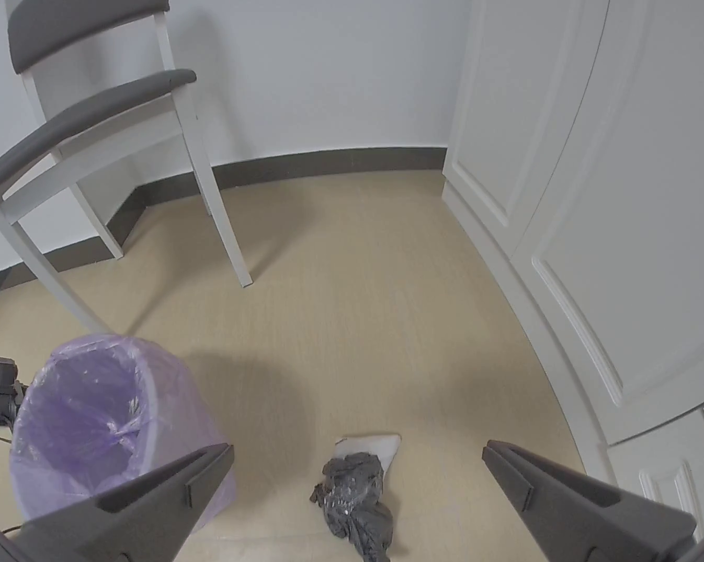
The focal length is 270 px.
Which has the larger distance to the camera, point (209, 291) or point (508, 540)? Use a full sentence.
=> Of point (209, 291) and point (508, 540), the one with the larger depth is point (209, 291).
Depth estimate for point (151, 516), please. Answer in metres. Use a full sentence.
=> Point (151, 516) has a depth from the camera of 0.039 metres.
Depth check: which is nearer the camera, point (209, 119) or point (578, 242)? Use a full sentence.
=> From the camera's viewpoint, the closer of point (209, 119) and point (578, 242) is point (578, 242).
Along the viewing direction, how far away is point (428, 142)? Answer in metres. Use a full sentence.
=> From the lens, point (428, 142) is about 0.918 metres away.
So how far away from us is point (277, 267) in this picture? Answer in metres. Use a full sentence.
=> Along the camera's viewing axis, point (277, 267) is 0.642 metres out.
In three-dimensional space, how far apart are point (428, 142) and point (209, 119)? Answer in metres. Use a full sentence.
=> A string stretched from point (428, 142) to point (209, 119) would measure 0.738 metres.
